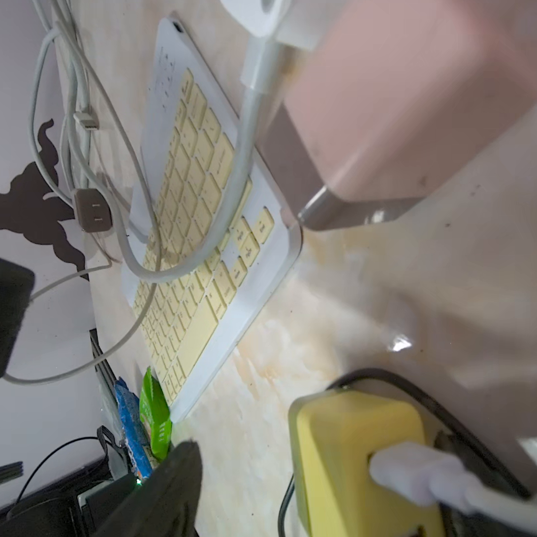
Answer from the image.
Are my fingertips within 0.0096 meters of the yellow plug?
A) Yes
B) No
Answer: B
